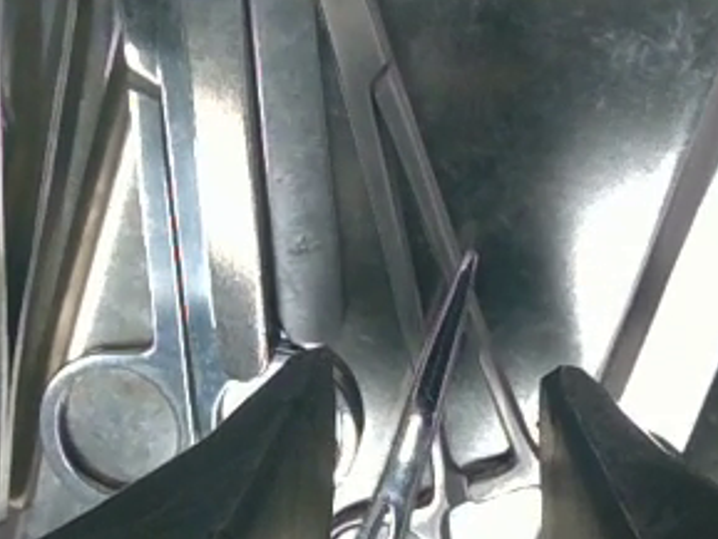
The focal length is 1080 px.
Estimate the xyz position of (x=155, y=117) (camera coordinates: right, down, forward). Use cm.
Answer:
(-3.2, -2.4, 17.4)

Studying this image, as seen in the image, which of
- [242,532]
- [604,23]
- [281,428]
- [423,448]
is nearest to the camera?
[242,532]

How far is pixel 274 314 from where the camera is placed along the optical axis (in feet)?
0.591

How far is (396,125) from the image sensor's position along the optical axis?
0.559 ft

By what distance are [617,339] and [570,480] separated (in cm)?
6.8

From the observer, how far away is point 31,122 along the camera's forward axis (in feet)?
0.582

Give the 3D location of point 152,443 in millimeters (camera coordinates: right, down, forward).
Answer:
(-35, 30, 189)

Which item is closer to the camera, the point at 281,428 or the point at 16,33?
the point at 281,428

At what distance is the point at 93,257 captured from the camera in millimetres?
181

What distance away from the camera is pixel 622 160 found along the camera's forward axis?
16.8 cm

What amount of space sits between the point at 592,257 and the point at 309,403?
0.064 metres

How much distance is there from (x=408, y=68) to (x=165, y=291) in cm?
5.5

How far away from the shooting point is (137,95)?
0.571ft

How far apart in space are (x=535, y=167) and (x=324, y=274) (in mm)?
39

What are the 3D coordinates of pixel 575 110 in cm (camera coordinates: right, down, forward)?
(3.4, -2.5, 16.7)

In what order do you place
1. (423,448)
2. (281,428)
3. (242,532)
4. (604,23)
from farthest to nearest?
(423,448)
(604,23)
(281,428)
(242,532)

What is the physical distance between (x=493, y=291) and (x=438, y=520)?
42 millimetres

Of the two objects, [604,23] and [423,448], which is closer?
[604,23]

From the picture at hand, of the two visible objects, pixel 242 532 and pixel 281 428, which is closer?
pixel 242 532

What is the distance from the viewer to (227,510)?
0.093 meters

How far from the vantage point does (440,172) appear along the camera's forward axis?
0.172 m

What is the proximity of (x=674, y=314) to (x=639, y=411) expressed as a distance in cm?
1.8

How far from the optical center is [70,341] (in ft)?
0.608
